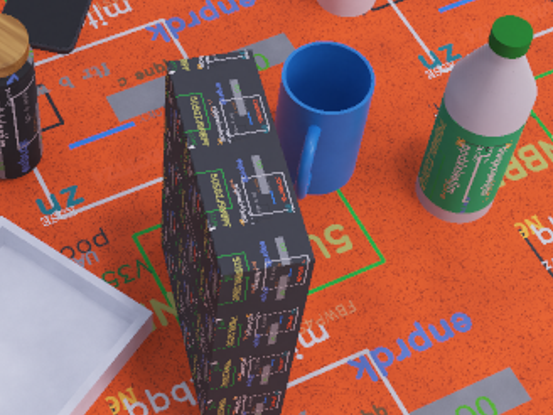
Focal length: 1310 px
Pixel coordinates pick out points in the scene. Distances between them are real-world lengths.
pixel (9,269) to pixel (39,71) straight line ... 8.1 inches
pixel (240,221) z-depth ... 32.0 inches
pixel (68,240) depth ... 42.0 inches
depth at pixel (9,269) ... 41.1 inches
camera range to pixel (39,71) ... 45.6 inches
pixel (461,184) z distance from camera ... 41.8 inches
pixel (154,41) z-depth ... 46.8 inches
